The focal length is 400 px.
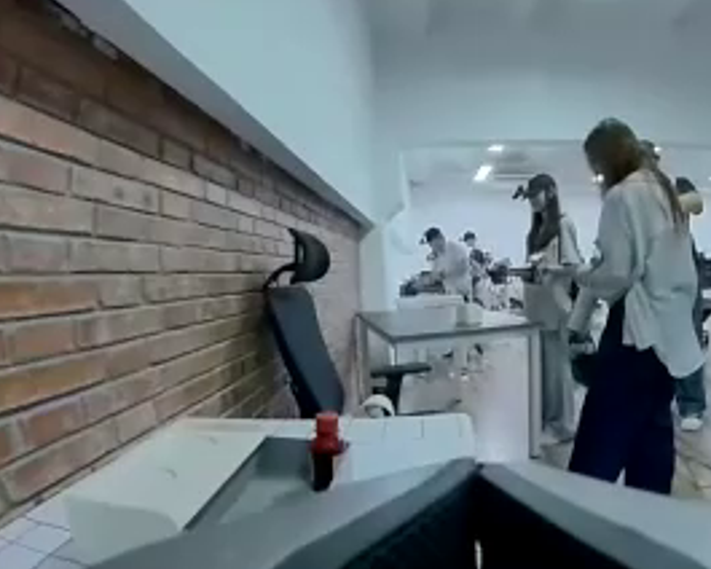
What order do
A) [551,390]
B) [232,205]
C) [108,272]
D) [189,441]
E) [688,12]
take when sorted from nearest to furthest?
[189,441]
[108,272]
[232,205]
[551,390]
[688,12]

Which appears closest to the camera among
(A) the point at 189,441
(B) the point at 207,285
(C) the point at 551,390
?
(A) the point at 189,441

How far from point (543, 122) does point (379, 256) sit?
1793mm

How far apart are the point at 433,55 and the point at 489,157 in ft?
5.12

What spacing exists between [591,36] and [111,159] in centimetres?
381.3

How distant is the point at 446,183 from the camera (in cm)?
457.0

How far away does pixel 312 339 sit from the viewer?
4.722ft

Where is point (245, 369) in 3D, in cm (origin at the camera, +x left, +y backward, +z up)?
(32.9, -122.2, -24.9)

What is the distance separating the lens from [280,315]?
118.0cm

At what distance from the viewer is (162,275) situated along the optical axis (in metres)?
0.86

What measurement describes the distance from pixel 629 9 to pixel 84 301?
4081mm

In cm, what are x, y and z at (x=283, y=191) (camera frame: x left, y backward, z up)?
(29.3, -161.5, 36.3)

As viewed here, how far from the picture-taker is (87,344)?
0.64 m

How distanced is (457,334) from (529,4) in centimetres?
276.5

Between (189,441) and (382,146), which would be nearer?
(189,441)

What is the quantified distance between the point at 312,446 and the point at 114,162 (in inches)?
23.84

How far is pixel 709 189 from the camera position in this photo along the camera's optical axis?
3.40 meters

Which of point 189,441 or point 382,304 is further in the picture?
point 382,304

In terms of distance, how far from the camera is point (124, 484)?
42.6cm

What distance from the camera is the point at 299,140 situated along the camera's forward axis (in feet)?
4.45

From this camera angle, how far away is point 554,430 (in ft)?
6.75

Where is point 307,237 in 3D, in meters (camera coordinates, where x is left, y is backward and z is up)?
(0.156, -1.313, 0.149)

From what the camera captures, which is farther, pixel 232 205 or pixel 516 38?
pixel 516 38
